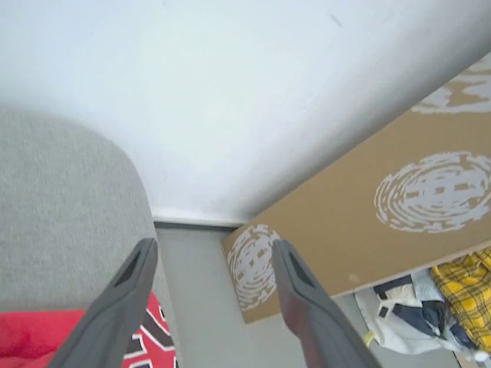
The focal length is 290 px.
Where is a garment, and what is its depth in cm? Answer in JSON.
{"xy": [478, 279], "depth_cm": 79.0}
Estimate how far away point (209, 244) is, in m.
0.796
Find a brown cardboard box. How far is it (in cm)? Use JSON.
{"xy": [473, 171], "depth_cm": 40.5}
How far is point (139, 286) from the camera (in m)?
0.087
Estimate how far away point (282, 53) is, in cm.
42.0
